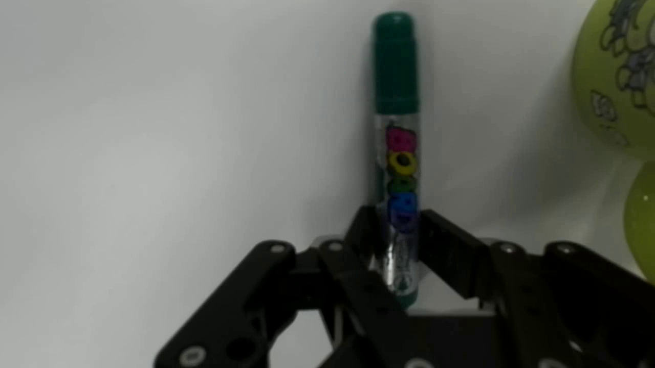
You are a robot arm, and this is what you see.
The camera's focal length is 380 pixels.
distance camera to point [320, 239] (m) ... 0.132
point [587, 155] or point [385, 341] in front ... point [385, 341]
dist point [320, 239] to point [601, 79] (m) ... 0.111
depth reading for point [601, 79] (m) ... 0.128
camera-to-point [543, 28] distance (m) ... 0.141
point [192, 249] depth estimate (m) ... 0.180
